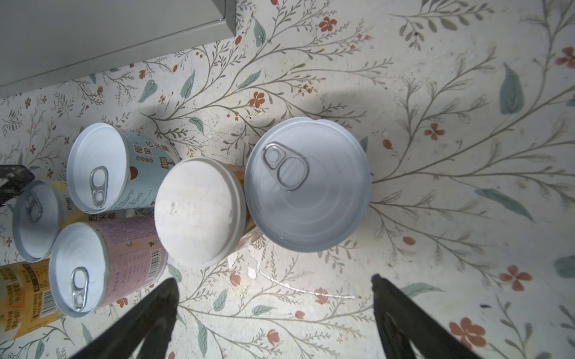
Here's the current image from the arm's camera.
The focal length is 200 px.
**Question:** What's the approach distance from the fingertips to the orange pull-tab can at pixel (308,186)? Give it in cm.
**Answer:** Looks like 4.2 cm.

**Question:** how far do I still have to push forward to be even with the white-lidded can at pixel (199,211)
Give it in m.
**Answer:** 0.040 m or so.

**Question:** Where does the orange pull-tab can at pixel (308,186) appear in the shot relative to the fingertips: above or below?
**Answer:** The orange pull-tab can at pixel (308,186) appears above the fingertips in the shot.

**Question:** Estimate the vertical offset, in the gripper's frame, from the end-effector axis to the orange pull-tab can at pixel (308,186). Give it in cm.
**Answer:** Shift 2.8 cm up.

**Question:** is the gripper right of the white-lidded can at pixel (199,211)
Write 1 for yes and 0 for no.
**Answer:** 1

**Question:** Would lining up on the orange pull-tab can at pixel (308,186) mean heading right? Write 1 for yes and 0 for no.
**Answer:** 1

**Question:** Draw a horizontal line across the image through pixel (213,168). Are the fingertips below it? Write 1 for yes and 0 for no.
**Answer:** 1.

